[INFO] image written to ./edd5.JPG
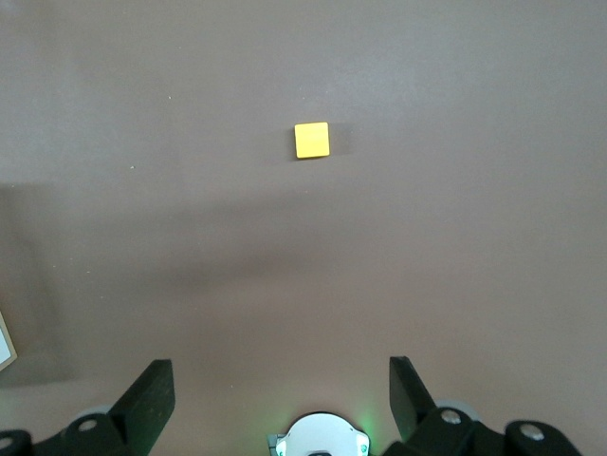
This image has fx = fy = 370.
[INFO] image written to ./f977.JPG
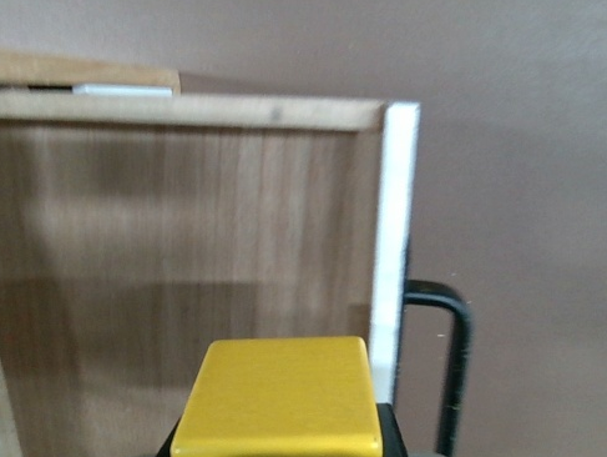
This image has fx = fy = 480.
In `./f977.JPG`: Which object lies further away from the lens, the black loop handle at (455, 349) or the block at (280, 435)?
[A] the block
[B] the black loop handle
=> B
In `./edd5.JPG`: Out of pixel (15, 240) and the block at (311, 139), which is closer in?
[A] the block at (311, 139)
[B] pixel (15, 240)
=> A
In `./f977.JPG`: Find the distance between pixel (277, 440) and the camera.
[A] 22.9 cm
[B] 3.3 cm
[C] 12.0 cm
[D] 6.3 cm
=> C
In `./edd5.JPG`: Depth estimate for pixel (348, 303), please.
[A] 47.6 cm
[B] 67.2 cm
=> B
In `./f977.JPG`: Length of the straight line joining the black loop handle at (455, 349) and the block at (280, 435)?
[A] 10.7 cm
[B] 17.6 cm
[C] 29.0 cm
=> A
